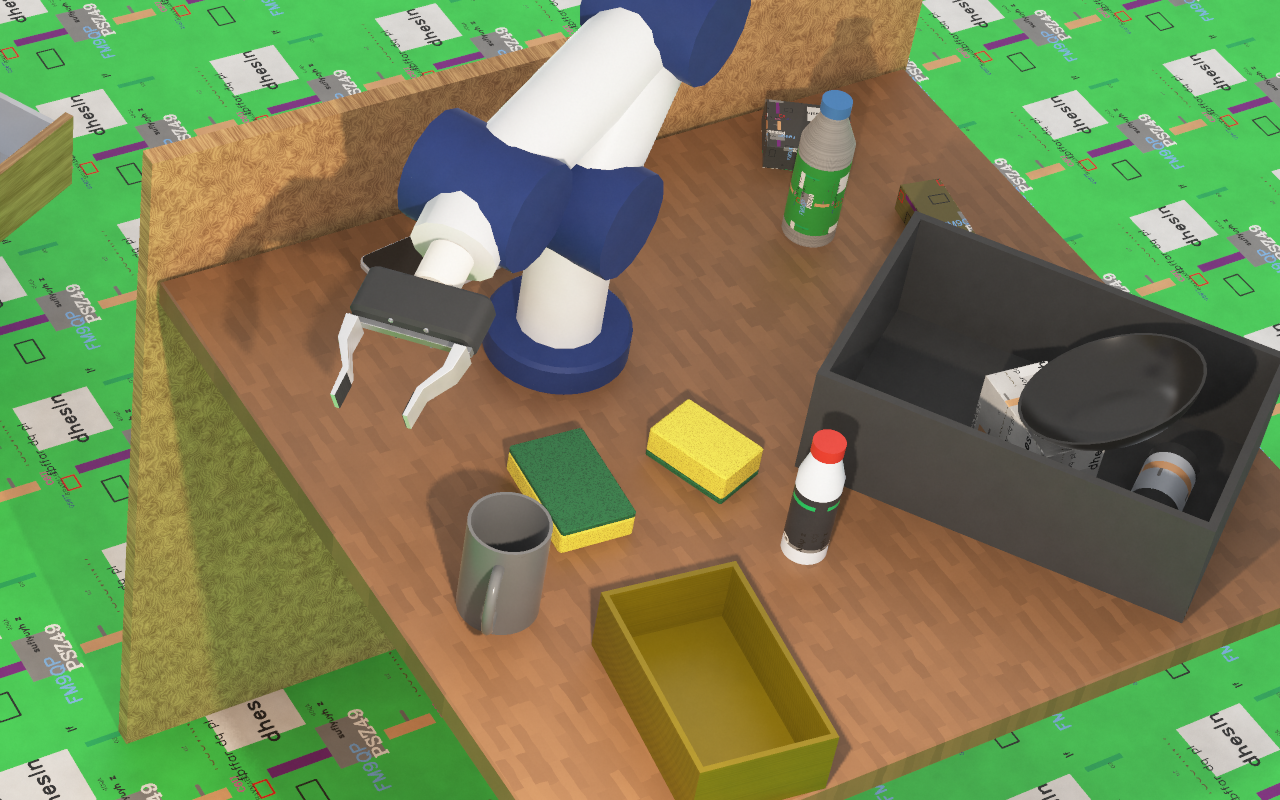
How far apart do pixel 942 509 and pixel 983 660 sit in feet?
0.542

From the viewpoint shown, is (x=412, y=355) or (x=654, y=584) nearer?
(x=654, y=584)

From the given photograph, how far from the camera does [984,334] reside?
10.660 ft

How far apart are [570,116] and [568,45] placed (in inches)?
2.78

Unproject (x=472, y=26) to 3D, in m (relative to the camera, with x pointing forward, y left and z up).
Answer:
(4.609, 0.229, 0.511)

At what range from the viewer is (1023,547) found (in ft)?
10.003

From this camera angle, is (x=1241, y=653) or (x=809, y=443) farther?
(x=1241, y=653)

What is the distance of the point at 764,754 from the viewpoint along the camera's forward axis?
2.763 metres

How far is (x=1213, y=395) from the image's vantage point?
3180mm

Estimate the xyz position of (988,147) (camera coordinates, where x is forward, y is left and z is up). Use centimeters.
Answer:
(457.2, -47.3, 34.3)

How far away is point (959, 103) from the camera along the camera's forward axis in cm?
463.2

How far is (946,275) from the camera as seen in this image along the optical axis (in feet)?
10.574

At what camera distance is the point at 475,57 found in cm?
456.1

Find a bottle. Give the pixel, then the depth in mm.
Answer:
[815, 499], 2958 mm

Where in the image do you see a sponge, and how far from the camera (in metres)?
[572, 489], 3.003 metres

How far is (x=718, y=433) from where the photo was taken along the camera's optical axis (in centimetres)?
307.1

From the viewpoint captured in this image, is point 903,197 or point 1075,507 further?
point 903,197

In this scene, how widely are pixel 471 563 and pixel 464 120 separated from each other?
1.295ft

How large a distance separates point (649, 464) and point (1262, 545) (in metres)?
0.573
